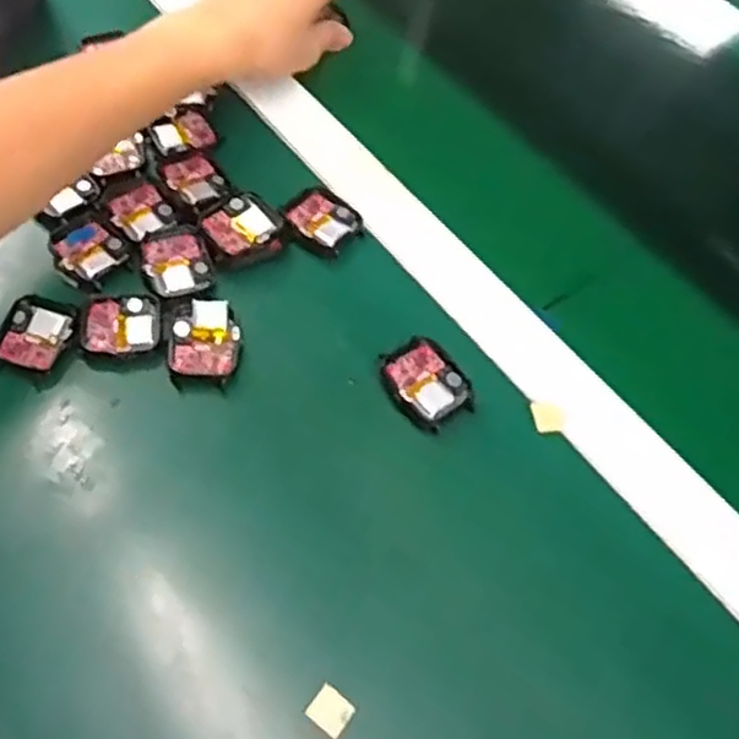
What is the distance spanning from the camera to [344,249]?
19.63 inches

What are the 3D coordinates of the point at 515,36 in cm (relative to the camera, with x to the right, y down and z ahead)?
(18.0, -42.2, 104.9)

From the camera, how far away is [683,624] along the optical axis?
0.435m

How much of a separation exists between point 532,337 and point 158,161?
244 millimetres

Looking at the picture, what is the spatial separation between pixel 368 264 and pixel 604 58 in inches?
26.63

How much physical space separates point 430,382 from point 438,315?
0.051 meters

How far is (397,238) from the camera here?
50.0 cm

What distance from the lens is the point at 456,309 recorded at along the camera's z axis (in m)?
0.490

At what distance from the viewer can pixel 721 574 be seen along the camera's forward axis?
0.444 metres

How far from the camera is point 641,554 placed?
449 mm

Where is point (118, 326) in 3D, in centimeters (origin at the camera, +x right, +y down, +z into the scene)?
(-13.5, -2.4, 43.9)

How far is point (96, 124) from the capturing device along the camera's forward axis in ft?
1.287

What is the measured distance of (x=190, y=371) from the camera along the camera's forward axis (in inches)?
17.22

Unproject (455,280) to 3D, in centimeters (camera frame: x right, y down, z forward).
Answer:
(4.7, -5.4, 49.7)

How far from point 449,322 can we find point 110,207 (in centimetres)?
20.7

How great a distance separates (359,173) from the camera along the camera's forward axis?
1.691 feet
